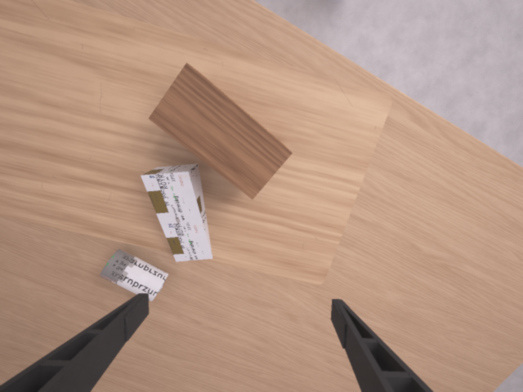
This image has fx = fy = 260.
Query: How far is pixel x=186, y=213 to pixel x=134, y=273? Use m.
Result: Approximately 0.089 metres
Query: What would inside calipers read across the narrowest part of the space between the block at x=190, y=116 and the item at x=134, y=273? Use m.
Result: Approximately 0.142 metres
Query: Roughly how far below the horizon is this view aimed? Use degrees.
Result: Approximately 73 deg
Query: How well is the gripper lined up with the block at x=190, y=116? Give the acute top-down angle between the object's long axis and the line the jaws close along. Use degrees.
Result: Approximately 38 deg
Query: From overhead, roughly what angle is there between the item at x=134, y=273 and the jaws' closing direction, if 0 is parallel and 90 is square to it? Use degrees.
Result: Approximately 32 deg
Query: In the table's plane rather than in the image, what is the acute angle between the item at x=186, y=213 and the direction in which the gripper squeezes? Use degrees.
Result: Approximately 84 deg
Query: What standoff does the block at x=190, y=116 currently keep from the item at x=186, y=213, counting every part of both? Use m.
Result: Approximately 0.021 metres
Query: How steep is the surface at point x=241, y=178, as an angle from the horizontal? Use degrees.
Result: Approximately 0 deg
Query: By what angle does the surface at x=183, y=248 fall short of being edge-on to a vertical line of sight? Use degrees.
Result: Approximately 70 deg
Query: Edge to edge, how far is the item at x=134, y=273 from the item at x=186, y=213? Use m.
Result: Approximately 0.016 metres
